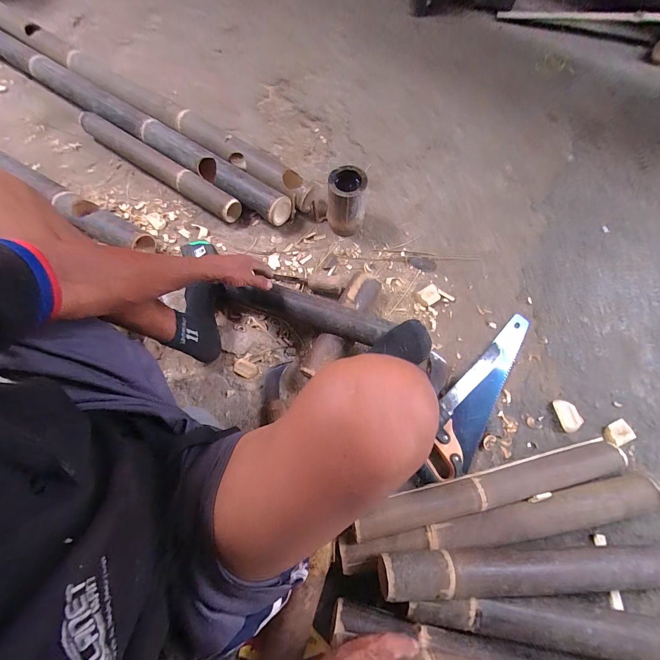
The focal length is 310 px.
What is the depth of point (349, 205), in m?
0.747
